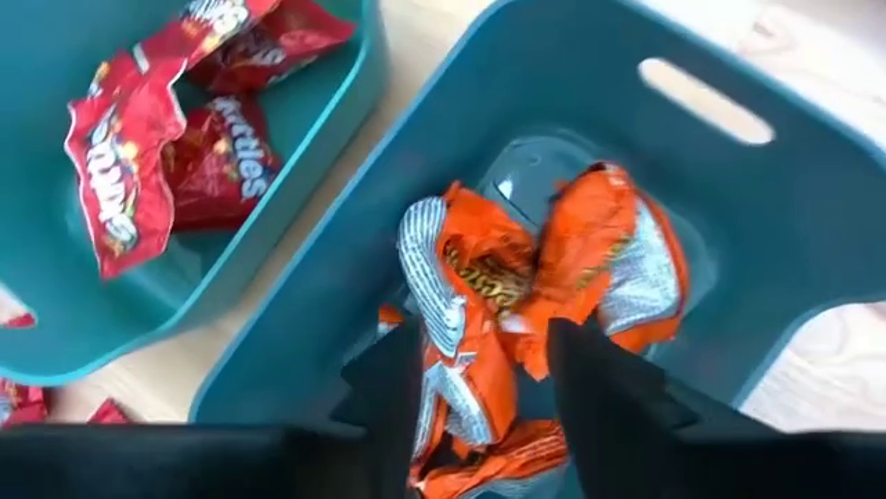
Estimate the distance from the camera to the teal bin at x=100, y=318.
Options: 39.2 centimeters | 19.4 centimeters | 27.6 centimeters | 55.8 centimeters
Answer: 19.4 centimeters
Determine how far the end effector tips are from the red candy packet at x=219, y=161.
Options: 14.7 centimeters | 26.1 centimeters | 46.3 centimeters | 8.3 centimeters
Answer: 14.7 centimeters
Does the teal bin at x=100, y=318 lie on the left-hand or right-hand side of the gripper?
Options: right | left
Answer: left
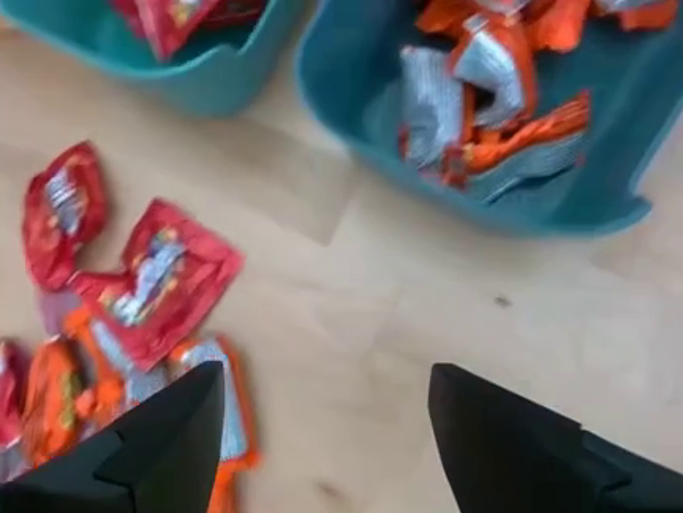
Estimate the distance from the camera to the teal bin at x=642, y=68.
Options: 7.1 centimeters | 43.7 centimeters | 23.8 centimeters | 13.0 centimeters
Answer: 23.8 centimeters
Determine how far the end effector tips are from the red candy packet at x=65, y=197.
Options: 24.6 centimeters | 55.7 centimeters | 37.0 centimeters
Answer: 24.6 centimeters
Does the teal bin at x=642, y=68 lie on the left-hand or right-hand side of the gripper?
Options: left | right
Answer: right
